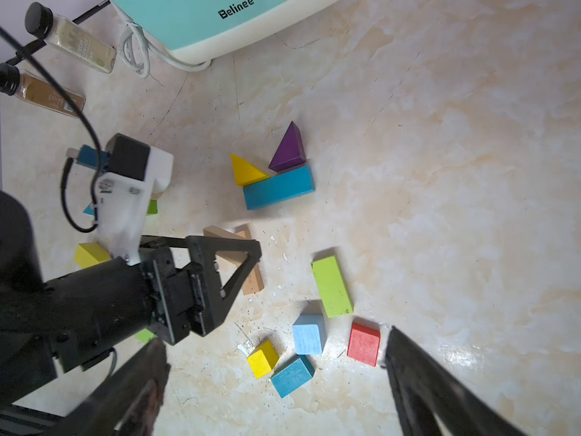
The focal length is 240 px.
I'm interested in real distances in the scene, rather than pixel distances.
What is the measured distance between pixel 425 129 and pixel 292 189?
157 millimetres

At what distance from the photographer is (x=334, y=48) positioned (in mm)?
301

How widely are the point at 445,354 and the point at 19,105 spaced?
90.5 cm

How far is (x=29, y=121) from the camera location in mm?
507

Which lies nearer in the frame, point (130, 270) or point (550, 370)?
point (130, 270)

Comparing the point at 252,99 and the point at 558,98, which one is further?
the point at 252,99

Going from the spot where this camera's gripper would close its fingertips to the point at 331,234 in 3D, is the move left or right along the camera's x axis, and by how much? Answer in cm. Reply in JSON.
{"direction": "right", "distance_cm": 5.3}

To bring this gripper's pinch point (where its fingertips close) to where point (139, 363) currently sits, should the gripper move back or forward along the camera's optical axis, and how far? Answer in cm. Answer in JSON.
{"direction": "back", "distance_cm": 1.8}

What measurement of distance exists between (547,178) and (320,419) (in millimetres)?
335

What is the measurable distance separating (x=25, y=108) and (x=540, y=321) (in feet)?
3.039

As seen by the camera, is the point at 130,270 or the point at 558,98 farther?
the point at 558,98

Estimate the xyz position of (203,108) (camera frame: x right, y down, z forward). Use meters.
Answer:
(-0.134, -0.155, 0.361)

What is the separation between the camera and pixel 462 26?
26.1 cm

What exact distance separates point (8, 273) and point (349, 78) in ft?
1.073

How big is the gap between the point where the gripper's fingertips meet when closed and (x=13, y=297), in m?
0.126

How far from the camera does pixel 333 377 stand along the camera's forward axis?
0.970ft

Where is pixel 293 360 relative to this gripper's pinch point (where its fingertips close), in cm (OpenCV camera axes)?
(0.8, 11.7, 21.3)

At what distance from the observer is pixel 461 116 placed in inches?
10.24

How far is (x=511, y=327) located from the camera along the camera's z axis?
245mm

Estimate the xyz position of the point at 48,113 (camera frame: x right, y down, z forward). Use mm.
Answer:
(-512, -206, 484)

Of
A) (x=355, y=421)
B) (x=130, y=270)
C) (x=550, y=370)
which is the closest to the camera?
(x=130, y=270)

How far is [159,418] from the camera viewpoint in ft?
1.237

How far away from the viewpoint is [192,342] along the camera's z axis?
1.179ft

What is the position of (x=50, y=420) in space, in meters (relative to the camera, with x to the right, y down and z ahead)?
(-0.469, 0.369, 0.461)

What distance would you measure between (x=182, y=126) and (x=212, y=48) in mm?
115

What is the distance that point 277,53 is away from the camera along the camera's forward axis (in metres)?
0.324

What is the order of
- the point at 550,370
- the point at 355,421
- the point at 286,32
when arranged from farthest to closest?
1. the point at 286,32
2. the point at 355,421
3. the point at 550,370
